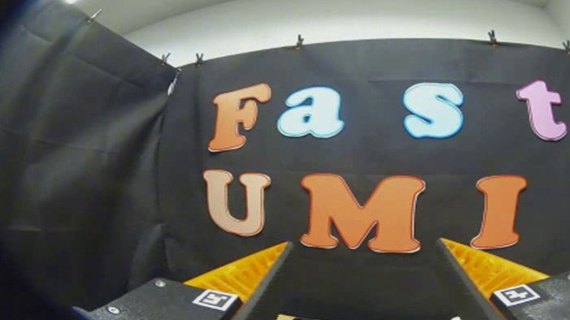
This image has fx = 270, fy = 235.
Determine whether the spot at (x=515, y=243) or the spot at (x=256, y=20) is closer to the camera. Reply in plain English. From the camera's viewpoint, the closer of the spot at (x=515, y=243) and the spot at (x=256, y=20) is the spot at (x=515, y=243).
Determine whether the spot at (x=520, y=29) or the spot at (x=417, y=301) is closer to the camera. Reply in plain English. From the camera's viewpoint, the closer of the spot at (x=520, y=29) and the spot at (x=417, y=301) is the spot at (x=417, y=301).
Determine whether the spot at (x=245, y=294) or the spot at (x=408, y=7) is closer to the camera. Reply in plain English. From the camera's viewpoint, the closer of the spot at (x=245, y=294) and the spot at (x=408, y=7) is the spot at (x=245, y=294).
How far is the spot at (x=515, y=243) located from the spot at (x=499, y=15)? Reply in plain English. A string stretched from the spot at (x=515, y=243) to the spot at (x=499, y=15) would measure 2.40 metres.
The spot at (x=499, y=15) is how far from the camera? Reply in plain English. The spot at (x=499, y=15) lies at roughly 1.50 metres from the camera.
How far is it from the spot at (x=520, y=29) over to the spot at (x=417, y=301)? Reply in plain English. The real-world distance between the spot at (x=520, y=29) and the spot at (x=417, y=301) is approximately 2.65 metres.
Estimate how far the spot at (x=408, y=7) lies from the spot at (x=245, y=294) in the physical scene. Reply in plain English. The straight-line distance between the spot at (x=245, y=294) and the spot at (x=408, y=7) is 2.53 metres.
